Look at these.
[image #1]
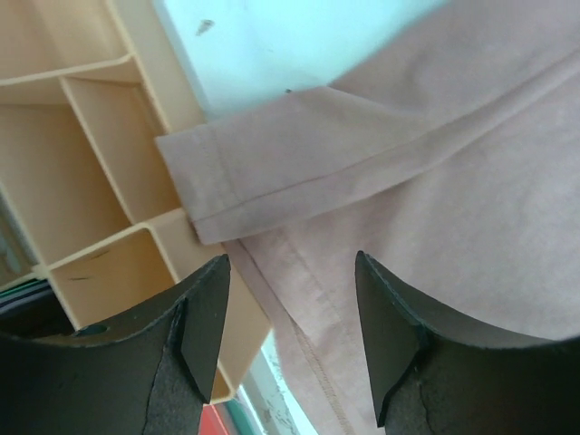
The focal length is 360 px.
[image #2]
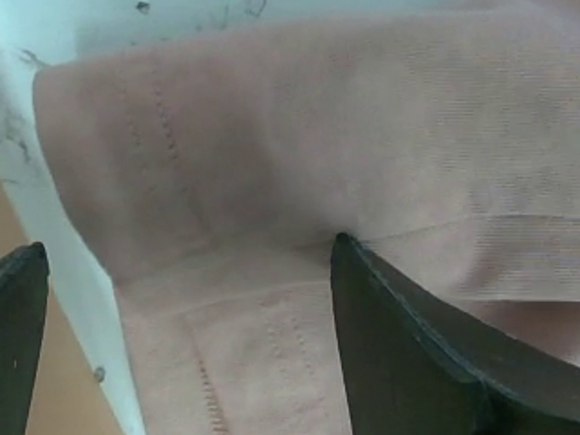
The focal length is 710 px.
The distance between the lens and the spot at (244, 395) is 18.6 cm.
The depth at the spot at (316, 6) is 14.7 cm.
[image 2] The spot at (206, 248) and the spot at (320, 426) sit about 6.3 cm from each other.
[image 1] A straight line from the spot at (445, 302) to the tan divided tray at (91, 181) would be 21.2 cm long.
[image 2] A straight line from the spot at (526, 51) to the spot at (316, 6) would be 4.3 cm long.
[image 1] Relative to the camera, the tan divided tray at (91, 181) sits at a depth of 19.4 cm.
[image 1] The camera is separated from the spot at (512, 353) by 4.3 cm.
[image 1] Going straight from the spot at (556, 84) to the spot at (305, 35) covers 12.7 cm.
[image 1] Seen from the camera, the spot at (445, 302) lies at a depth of 20.7 cm.
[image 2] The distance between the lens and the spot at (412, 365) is 9.8 cm.
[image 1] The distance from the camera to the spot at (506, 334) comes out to 6.9 cm.
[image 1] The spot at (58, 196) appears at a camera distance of 17.2 cm.
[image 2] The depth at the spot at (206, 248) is 15.3 cm.
